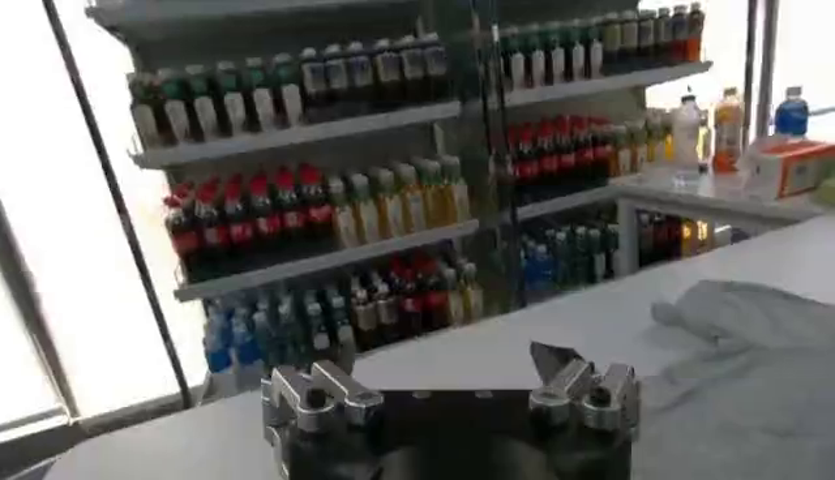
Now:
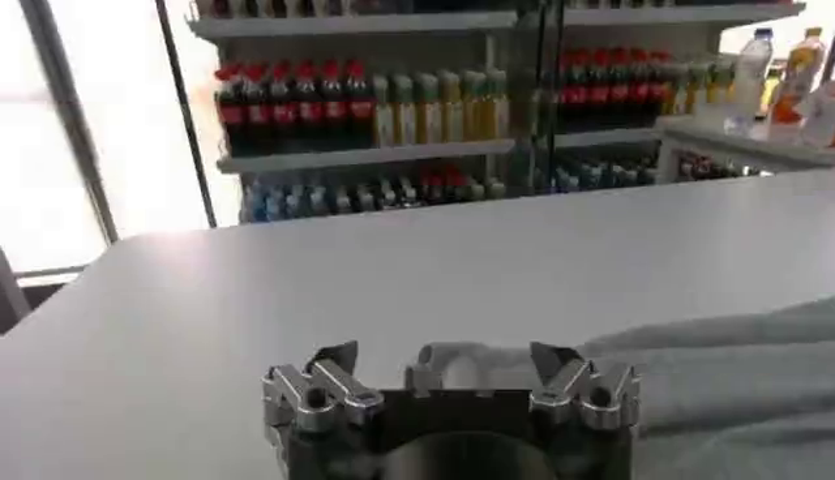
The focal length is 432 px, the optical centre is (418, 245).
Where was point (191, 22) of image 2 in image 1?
[134, 156]
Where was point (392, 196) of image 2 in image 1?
[363, 294]
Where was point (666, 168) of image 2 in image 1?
[626, 225]
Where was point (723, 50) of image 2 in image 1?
[650, 105]
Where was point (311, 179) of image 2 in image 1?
[276, 290]
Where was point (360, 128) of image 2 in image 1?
[322, 233]
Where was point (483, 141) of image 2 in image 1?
[447, 226]
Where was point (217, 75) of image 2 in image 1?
[166, 202]
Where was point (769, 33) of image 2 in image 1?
[693, 98]
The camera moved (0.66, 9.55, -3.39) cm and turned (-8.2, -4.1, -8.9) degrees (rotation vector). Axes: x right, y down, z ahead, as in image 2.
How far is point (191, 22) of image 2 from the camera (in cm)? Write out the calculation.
In image 1: (134, 156)
Lens distortion: small
With the camera's turn undone = (134, 156) rotated by (8.2, 4.1, 8.9) degrees = (186, 53)
Disparity in y = 53 - 22 = 31 px
Pixels from centre = 53 - 245 = -192 px
Depth = (focal length · move down - pixels from centre · move ahead) / disparity = (432 · 9.55 - (-192) · (-3.39)) / 31 = (4125.6 - 650.88) / 31 = 3474.72 / 31 = 112.1 cm
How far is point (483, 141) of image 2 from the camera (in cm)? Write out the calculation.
In image 1: (447, 226)
Lens distortion: small
With the camera's turn undone = (447, 226) rotated by (8.2, 4.1, 8.9) degrees = (486, 170)
Disparity in y = 170 - 141 = 29 px
Pixels from centre = 170 - 245 = -75 px
Depth = (focal length · move down - pixels from centre · move ahead) / disparity = (432 · 9.55 - (-75) · (-3.39)) / 29 = (4125.6 - 254.25) / 29 = 3871.35 / 29 = 133.5 cm
